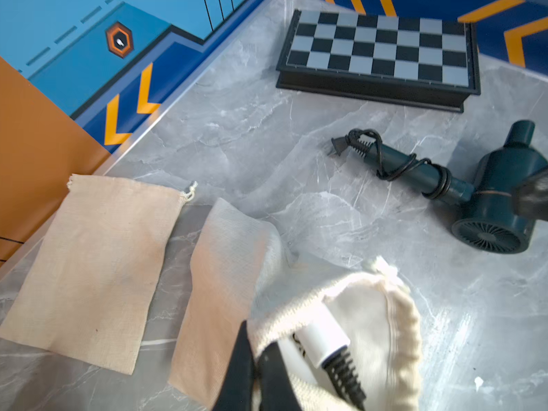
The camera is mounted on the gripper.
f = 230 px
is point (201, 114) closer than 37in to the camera Yes.
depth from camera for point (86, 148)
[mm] About 381mm.
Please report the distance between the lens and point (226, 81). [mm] About 450mm.
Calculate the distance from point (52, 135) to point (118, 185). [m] About 0.115m.
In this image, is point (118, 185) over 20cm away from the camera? Yes.
